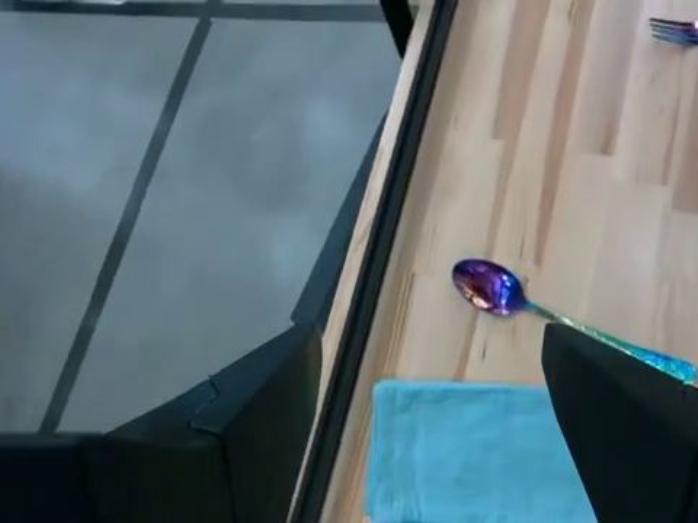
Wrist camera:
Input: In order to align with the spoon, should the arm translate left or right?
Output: Right.
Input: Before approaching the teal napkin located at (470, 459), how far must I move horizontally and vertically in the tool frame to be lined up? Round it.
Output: Right by 5 cm / down by 23 cm.
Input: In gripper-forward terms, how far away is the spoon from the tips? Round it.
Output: 28 cm.
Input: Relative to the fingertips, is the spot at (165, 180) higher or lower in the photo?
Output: Higher.
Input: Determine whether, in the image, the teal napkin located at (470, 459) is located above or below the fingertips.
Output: Below.
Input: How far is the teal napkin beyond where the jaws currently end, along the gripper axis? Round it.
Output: 21 cm.
